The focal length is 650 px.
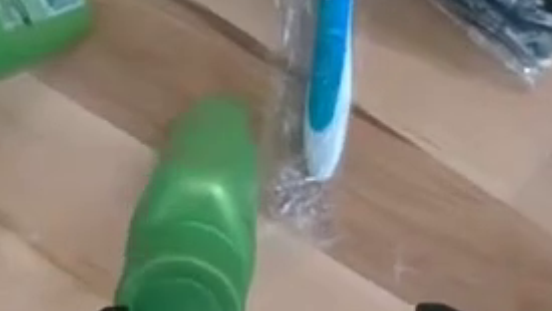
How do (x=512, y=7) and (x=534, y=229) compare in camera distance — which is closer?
(x=512, y=7)

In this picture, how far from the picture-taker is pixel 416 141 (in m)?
0.201

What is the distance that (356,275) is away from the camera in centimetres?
21.3

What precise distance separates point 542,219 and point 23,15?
0.164m

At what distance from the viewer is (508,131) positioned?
7.94 inches

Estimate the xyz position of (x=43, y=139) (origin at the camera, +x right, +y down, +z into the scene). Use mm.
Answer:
(-72, -5, 196)

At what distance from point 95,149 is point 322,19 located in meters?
0.078

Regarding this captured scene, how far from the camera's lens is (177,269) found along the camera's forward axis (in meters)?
0.113

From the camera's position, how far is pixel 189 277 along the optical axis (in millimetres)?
113

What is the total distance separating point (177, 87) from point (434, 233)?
0.304 ft

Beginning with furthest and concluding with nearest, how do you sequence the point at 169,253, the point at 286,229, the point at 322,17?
the point at 286,229, the point at 322,17, the point at 169,253

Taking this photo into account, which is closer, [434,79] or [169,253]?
[169,253]

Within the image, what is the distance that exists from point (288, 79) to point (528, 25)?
69 millimetres

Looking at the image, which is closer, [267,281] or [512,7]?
[512,7]

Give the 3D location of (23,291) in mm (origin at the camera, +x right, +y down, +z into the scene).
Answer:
(-86, 46, 210)

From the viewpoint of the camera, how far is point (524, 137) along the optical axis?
0.202 metres

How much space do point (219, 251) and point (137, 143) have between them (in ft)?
0.289

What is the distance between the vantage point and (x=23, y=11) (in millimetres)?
128

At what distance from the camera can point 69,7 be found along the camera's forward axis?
161 mm

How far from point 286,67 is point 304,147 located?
0.081 feet

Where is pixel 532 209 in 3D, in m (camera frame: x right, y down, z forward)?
(0.079, 0.017, 0.208)

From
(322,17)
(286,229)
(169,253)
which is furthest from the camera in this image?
(286,229)

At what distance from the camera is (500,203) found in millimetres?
207
